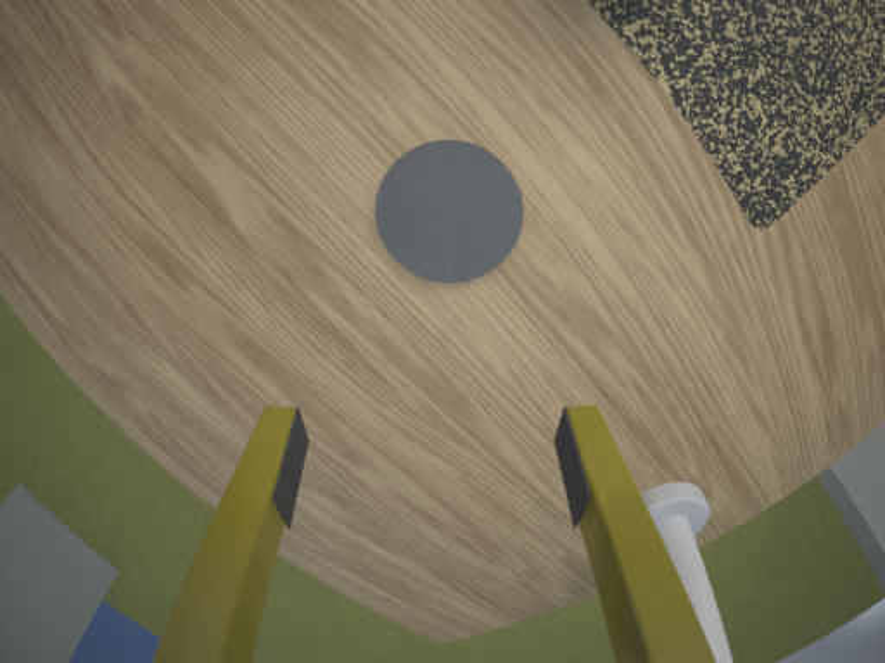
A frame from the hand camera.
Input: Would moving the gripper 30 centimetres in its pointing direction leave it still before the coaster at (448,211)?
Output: No.
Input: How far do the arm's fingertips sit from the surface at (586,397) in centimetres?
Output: 22.1 centimetres.
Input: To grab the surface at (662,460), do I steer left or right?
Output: Right.
